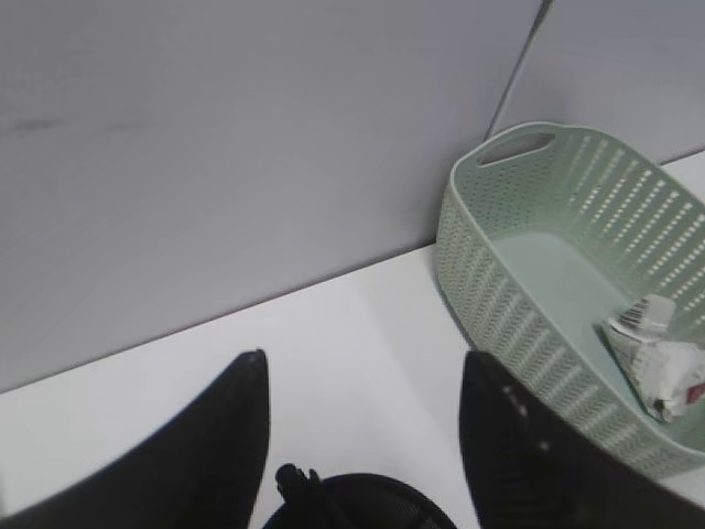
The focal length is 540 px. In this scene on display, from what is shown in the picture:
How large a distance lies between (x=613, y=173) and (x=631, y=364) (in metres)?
0.128

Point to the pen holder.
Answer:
[364,508]

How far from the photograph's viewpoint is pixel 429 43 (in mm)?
263

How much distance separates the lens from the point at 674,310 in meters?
0.367

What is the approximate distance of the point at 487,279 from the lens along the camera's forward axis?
302mm

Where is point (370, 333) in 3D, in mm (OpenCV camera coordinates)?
(11, 57, 353)

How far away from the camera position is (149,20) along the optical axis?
0.191 meters

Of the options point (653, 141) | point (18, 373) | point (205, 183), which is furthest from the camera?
point (653, 141)

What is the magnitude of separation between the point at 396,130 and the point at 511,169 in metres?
0.111

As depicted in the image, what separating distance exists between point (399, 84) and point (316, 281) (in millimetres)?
154

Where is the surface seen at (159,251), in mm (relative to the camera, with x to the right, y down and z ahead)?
(-99, 3, 278)

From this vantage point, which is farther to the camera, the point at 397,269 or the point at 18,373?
the point at 397,269

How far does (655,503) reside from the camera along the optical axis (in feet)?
0.216

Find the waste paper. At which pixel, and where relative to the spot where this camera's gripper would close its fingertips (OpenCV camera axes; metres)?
(655, 353), offset (0.183, 0.034, 0.214)

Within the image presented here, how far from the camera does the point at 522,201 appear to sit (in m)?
0.402

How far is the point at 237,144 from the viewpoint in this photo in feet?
0.824

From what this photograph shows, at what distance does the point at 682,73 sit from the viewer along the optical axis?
1.363 ft

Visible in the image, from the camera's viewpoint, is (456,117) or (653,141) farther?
(653,141)

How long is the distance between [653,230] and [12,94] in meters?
0.366
